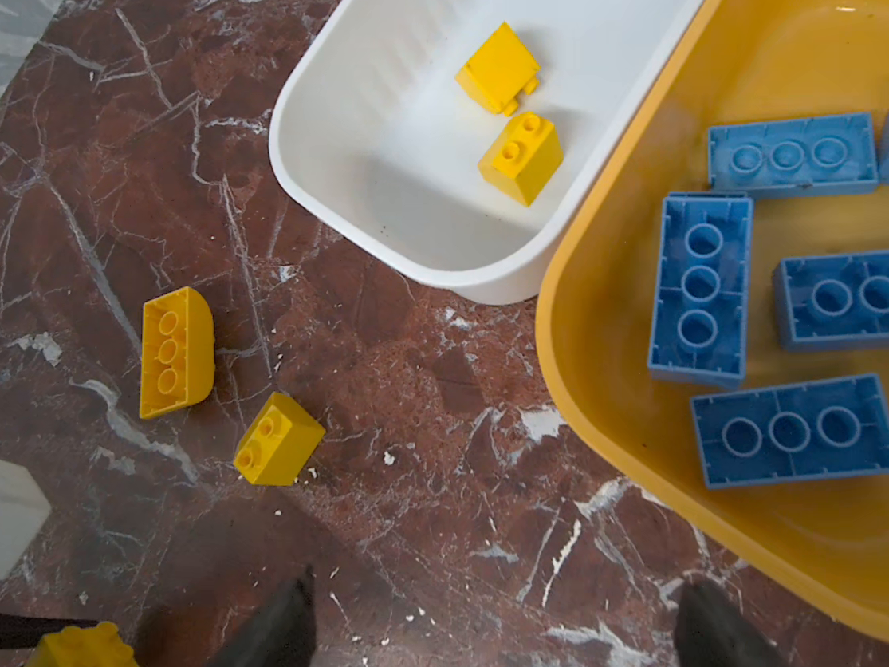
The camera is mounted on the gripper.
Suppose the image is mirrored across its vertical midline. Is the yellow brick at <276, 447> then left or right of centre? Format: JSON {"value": "right"}
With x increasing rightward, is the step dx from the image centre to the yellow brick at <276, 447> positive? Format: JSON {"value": "no"}
